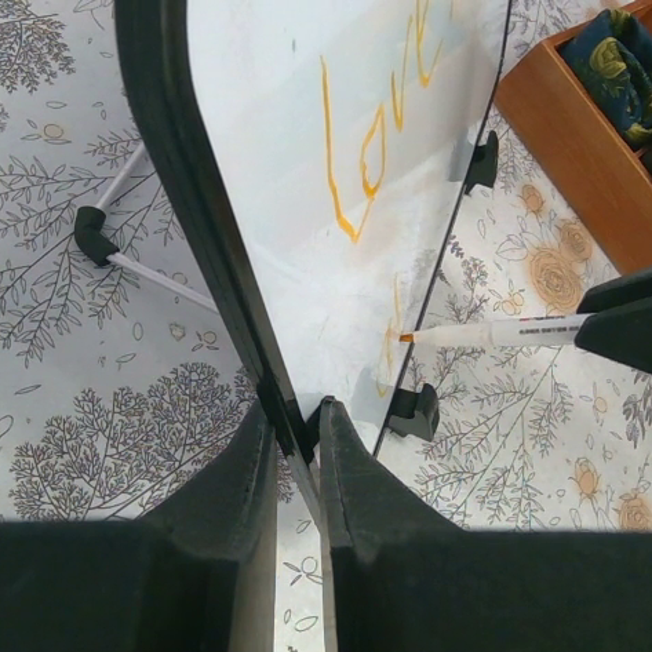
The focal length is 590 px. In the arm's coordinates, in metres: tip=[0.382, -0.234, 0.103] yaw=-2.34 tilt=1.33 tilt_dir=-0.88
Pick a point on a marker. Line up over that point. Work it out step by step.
Marker: at (536, 331)
Spot straight below the gripper: (205, 480)
Gap right in the image ≈ 0.090 m
Gap up in the image ≈ 0.042 m
Image right, in the arm's axes = (cos(yaw), sin(yaw)) = (cos(-2.34), sin(-2.34)) = (-0.696, -0.718)
Image up, in the arm's axes = (-sin(yaw), cos(yaw)) = (0.718, -0.696)
Move = gap right * image right + gap up * image up = 0.090 * (-0.696, -0.718) + 0.042 * (0.718, -0.696) = (-0.032, -0.094) m
New position = tip + move = (0.382, -0.234) + (-0.032, -0.094) = (0.350, -0.328) m
Length of the move = sqrt((-0.032)^2 + (-0.094)^2) = 0.099 m
Lined up to begin with (within 0.02 m)? 0.099 >= 0.02, so no
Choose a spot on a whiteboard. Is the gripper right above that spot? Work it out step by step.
Whiteboard: at (345, 83)
Spot straight below the gripper: (205, 480)
Gap right in the image ≈ -0.015 m (measured in the arm's xy plane; from this camera angle, the point appears right of the landing spot)
Gap up in the image ≈ 0.048 m
Image right, in the arm's axes = (cos(yaw), sin(yaw)) = (cos(-2.34), sin(-2.34)) = (-0.696, -0.718)
Image up, in the arm's axes = (-sin(yaw), cos(yaw)) = (0.718, -0.696)
Move = gap right * image right + gap up * image up = -0.015 * (-0.696, -0.718) + 0.048 * (0.718, -0.696) = (0.045, -0.023) m
New position = tip + move = (0.382, -0.234) + (0.045, -0.023) = (0.427, -0.257) m
Length of the move = sqrt(0.045^2 + (-0.023)^2) = 0.051 m
Lined up (within 0.02 m)? 0.051 >= 0.02, so no
